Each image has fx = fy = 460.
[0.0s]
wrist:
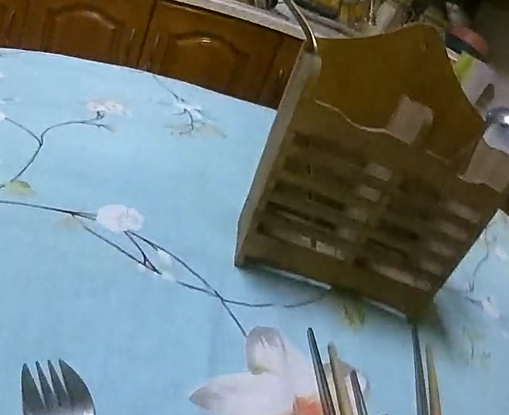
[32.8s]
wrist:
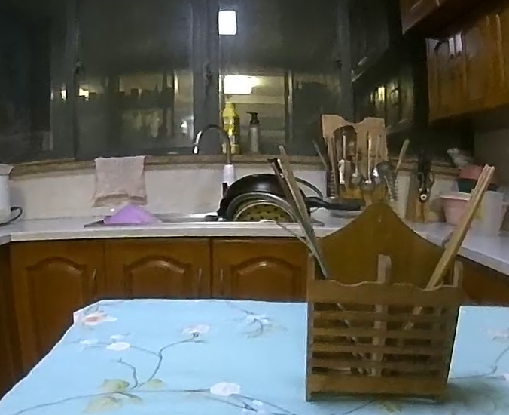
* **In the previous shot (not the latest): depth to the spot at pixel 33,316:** 20 cm
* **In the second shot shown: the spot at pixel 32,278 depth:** 144 cm
